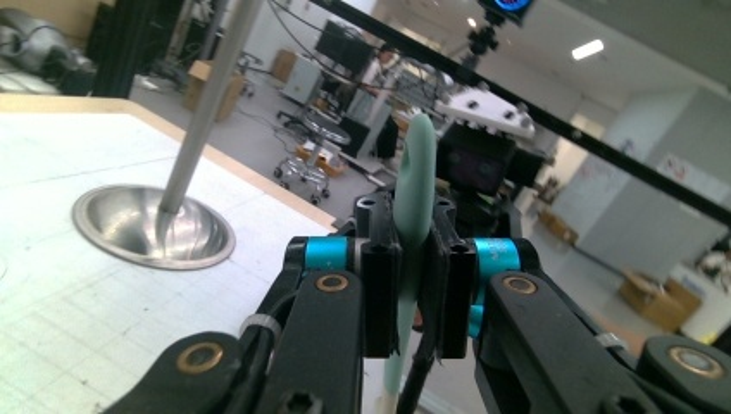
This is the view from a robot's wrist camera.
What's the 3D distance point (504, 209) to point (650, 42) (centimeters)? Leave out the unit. 517
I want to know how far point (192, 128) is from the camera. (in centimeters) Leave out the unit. 34
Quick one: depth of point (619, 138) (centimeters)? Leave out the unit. 442
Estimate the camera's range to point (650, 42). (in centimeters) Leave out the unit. 402
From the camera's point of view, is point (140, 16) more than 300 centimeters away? No.
